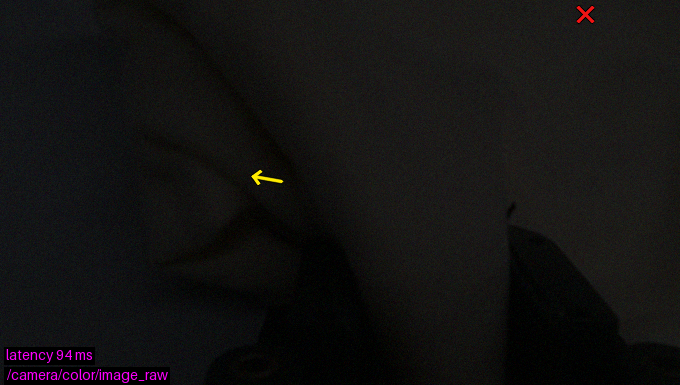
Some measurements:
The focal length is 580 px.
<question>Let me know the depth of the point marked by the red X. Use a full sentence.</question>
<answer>The image puts the point marked by the red X at a depth of 5.6 inches.</answer>
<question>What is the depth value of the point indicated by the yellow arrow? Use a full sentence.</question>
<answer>Measured from the camera, the point indicated by the yellow arrow is 3.3 inches away.</answer>
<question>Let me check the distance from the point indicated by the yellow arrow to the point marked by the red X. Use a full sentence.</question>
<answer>The real-world distance between the point indicated by the yellow arrow and the point marked by the red X is approximately 4.1 inches.</answer>
